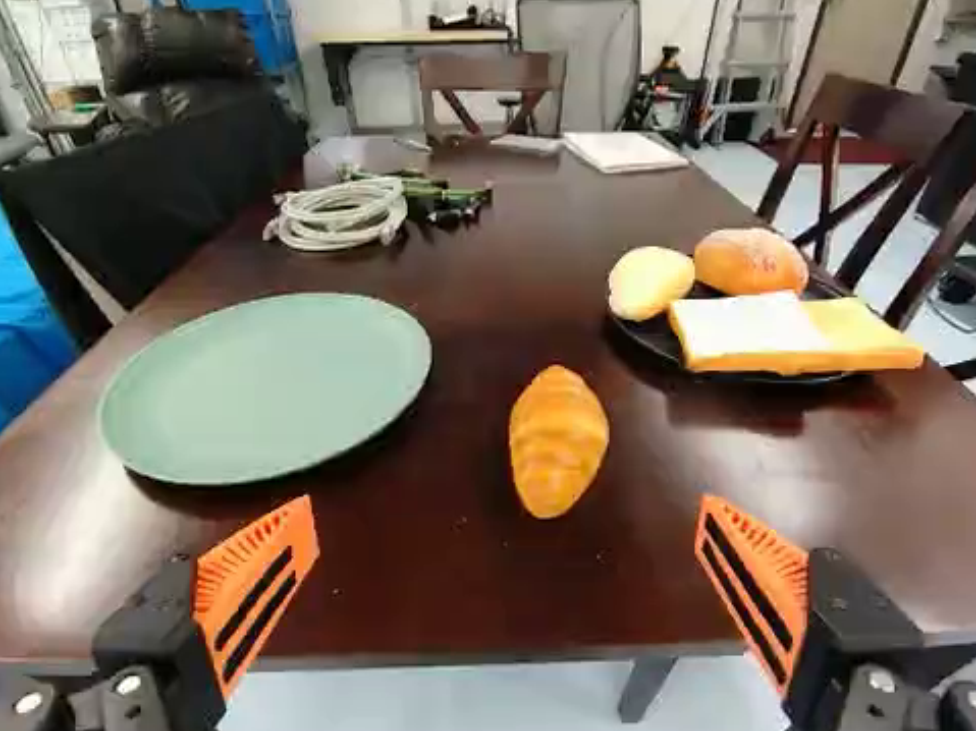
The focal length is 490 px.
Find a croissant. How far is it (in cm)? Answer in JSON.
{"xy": [557, 418], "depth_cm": 31.7}
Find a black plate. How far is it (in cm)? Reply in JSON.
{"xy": [653, 332], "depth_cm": 46.1}
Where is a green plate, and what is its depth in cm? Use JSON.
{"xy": [259, 391], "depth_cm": 40.0}
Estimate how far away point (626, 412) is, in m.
0.387
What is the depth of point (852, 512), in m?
0.312
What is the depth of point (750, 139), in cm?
414.8
